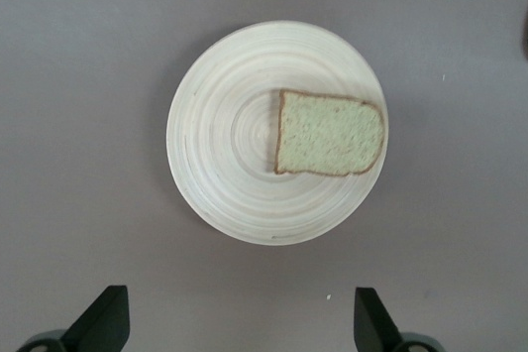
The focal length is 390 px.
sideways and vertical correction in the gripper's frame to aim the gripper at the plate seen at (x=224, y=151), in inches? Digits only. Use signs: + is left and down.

(2, -2)

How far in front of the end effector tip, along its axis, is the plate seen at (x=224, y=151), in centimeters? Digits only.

36

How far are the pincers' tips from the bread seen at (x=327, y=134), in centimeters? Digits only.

38

